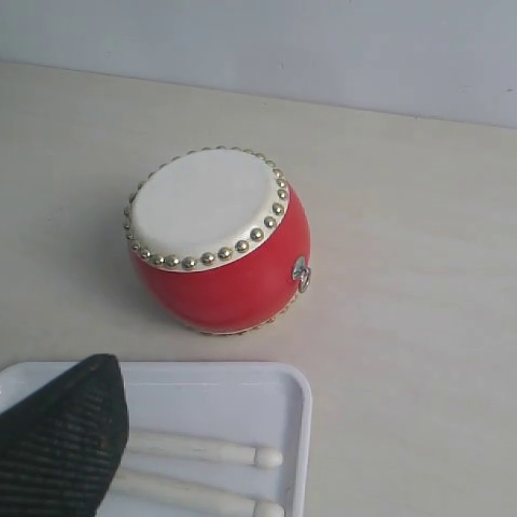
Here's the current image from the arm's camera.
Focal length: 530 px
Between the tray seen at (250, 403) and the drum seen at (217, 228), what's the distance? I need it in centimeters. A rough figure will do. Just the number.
13

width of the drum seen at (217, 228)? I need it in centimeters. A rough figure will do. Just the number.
13

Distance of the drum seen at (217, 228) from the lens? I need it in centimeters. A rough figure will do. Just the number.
37

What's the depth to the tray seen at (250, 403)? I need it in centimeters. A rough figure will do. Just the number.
39

